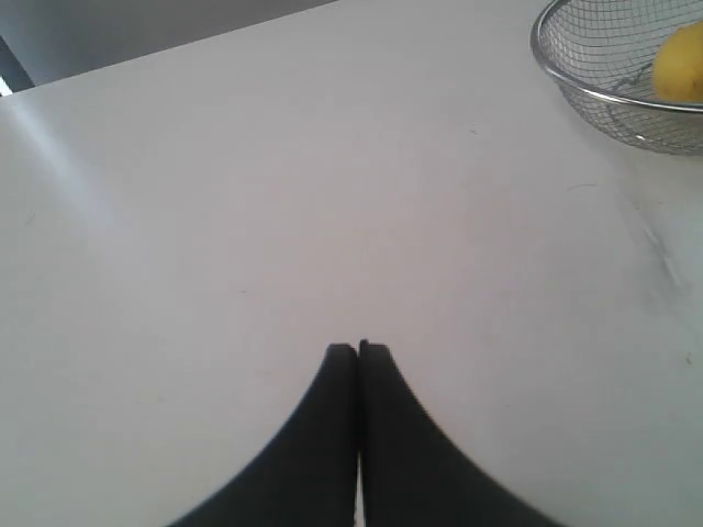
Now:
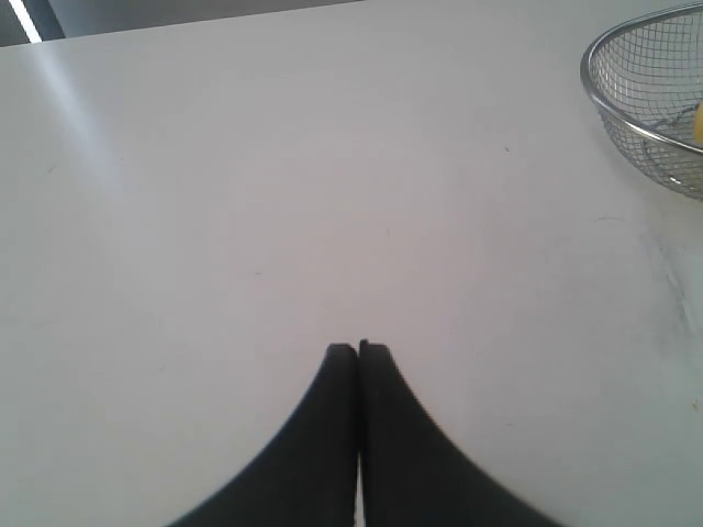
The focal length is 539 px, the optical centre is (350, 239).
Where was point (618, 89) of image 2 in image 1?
[574, 56]
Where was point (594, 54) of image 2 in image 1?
[543, 25]
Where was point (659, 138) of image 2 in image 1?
[618, 100]
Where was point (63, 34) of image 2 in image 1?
[32, 83]
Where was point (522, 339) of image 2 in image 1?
[510, 318]
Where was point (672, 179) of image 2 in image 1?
[639, 137]
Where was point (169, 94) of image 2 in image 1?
[141, 129]
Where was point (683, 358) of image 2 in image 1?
[670, 312]
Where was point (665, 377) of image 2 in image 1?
[653, 333]
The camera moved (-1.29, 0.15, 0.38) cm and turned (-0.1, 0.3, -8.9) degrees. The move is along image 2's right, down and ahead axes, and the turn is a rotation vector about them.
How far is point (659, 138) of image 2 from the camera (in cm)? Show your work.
Match in image 1: (618, 100)
Lens distortion: small
Corrected for the turn = (618, 100) rotated by (0.1, -0.3, 8.9) degrees = (633, 142)
Disparity in x = 633 - 659 = -26 px
Pixels from centre = 633 - 350 = 283 px
Depth = (focal length * move right - pixels from centre * move ahead) / disparity = (539 * (-1.29) - 283 * 0.38) / (-26) = (-695.31 - 107.54) / (-26) = -802.85 / (-26) = 30.9 cm
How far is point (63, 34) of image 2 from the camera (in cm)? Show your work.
Match in image 1: (32, 83)
Lens distortion: small
Corrected for the turn = (32, 83) rotated by (0.1, -0.3, 8.9) degrees = (56, 34)
Disparity in x = 56 - 63 = -7 px, too small to triangulate
Estimated depth ~ 80.5 cm
